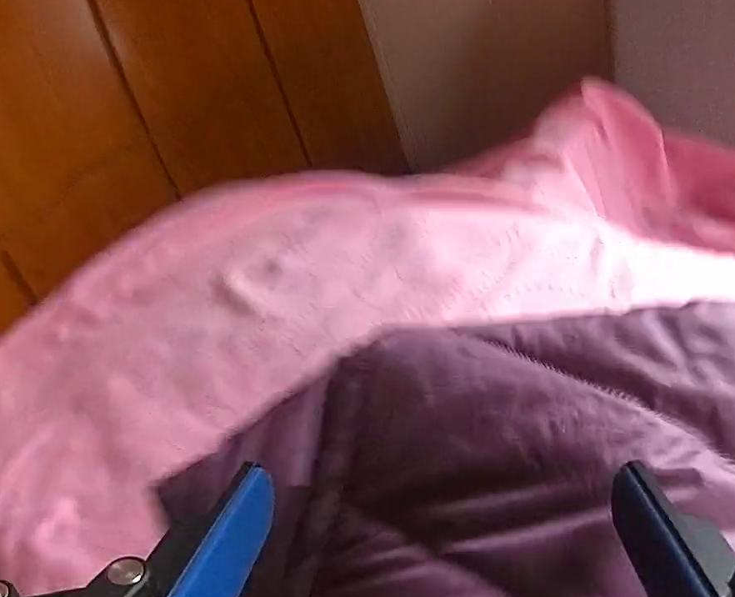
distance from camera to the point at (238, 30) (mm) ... 1158
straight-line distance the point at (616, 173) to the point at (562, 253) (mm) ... 419
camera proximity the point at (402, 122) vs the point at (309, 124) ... point at (309, 124)
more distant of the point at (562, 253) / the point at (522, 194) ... point at (522, 194)
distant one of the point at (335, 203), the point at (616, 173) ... point at (616, 173)
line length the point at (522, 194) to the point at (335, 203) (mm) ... 221
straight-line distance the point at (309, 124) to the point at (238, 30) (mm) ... 359
